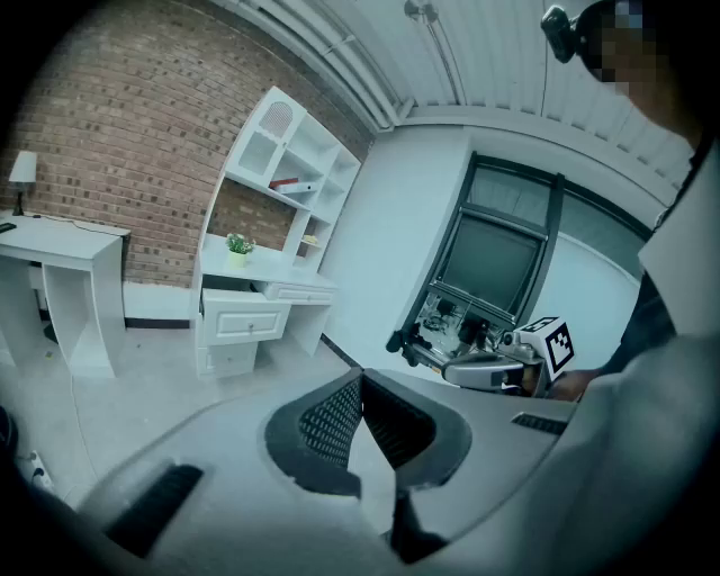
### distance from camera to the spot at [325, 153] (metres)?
approx. 1.30 metres

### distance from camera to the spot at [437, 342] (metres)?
approx. 1.59 metres

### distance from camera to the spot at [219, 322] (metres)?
approx. 0.56 metres

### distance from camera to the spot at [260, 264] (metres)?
approx. 1.10 metres

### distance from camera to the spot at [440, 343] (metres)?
approx. 1.57 metres

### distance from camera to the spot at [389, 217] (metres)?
approx. 1.56 metres

